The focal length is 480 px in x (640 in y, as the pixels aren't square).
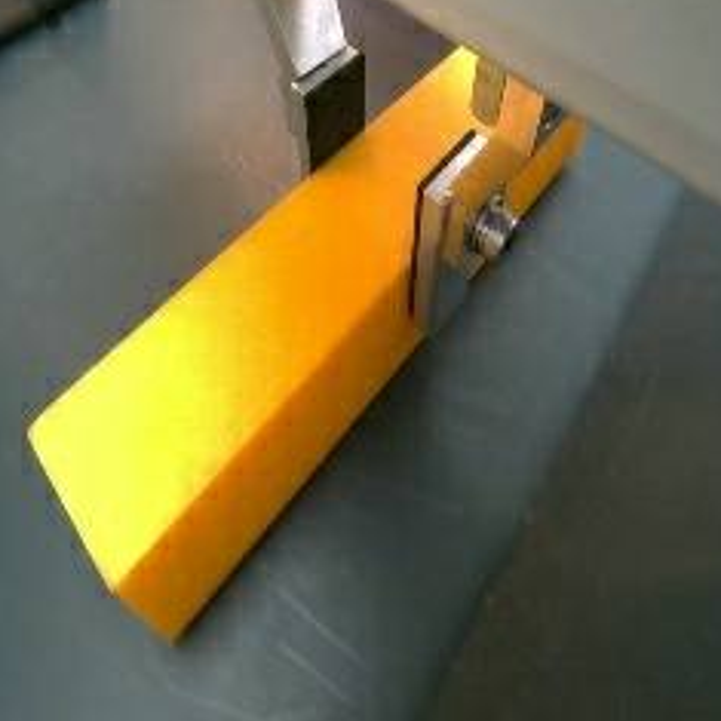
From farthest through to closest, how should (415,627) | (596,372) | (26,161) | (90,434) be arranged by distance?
(26,161) → (596,372) → (415,627) → (90,434)

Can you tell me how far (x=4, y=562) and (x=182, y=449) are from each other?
71 millimetres

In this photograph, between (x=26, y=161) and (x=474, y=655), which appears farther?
(x=26, y=161)

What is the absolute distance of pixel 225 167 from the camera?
194 millimetres

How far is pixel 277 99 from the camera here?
21.3cm

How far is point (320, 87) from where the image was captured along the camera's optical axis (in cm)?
12.5

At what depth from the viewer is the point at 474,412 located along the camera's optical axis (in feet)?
0.50

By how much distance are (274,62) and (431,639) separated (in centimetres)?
19.7

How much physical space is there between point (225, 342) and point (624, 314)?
0.14 metres

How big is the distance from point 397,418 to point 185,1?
0.20 metres

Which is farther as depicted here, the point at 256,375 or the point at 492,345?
the point at 492,345

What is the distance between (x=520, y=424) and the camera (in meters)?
0.15

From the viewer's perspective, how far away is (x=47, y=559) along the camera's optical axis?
0.425 ft

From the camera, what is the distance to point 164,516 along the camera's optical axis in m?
0.10

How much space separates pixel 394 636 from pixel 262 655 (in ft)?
0.11

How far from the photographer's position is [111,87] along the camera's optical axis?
8.35 inches

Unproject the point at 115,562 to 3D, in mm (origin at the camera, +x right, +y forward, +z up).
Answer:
(-47, 91, -29)

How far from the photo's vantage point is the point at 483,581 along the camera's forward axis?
13.2cm

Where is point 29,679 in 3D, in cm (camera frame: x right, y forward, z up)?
(-8.3, 11.8, -6.0)

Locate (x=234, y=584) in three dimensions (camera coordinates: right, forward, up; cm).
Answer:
(-3.4, 12.9, -4.5)

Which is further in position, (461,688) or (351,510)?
(351,510)

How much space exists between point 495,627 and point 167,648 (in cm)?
8.3

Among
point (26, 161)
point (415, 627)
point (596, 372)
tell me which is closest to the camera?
point (415, 627)
